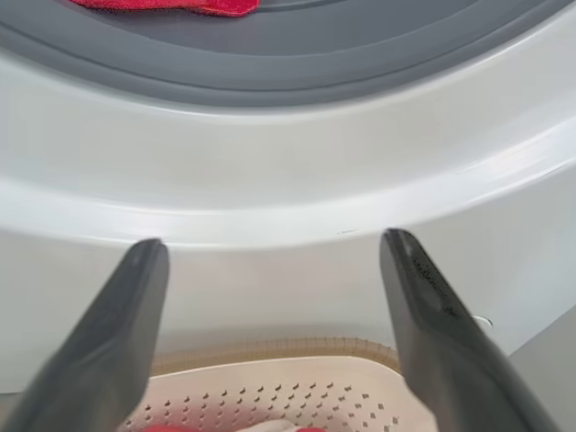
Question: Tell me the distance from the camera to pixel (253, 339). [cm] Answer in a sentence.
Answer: It's 35.0 centimetres away.

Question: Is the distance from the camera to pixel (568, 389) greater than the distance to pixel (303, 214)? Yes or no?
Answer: Yes

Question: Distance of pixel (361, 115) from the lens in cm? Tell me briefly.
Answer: Approximately 23.3 centimetres.

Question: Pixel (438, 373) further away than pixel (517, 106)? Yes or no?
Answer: No

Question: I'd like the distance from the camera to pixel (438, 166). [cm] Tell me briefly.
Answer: Estimated at 26.2 centimetres.

